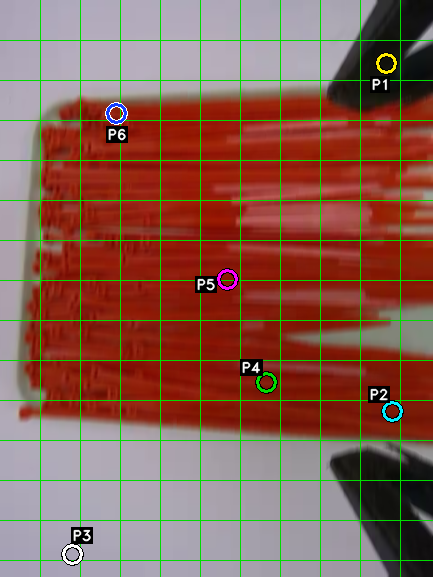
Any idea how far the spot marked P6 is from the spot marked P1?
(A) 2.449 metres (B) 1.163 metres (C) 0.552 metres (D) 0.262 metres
D
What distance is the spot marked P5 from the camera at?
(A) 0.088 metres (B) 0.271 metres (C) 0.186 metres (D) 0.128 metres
B
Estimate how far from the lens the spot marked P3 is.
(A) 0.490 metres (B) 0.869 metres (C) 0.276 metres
C
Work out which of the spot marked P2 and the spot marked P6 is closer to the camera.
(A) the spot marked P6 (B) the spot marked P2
B
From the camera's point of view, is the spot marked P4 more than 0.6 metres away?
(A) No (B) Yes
A
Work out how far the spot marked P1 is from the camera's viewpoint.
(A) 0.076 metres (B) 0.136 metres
A
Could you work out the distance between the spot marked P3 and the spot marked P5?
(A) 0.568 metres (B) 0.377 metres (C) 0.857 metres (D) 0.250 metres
D
